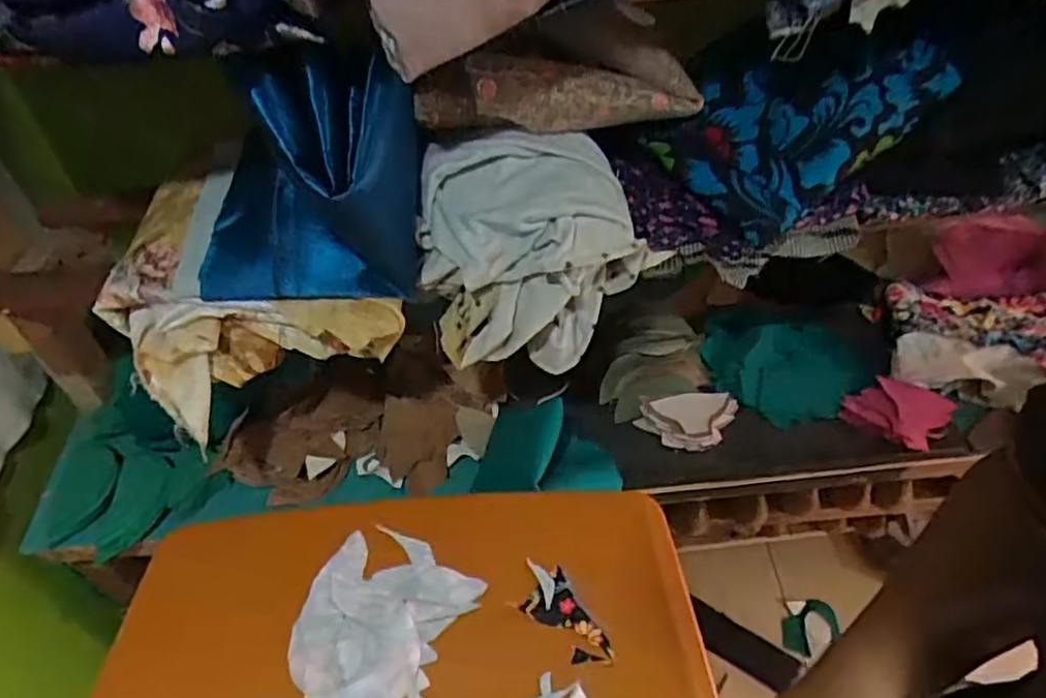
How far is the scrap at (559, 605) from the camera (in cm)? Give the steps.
Opposite edges: (526, 560), (594, 662)
True span ≈ 10.0 cm
Span in pixels = √((594 - 526)² + (662 - 560)²) = 123 px
Focal length ≈ 680 px
Distance from the camera = focal length × true span / span in pixels = 680 × 10.0 / 123 = 55.3 cm
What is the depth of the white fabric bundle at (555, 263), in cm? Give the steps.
Opposite edges: (422, 254), (671, 254)
True span ≈ 22.4 cm
Span in pixels = 671 - 422 = 249 px
Distance from the camera = focal length × true span / span in pixels = 680 × 22.4 / 249 = 61.2 cm
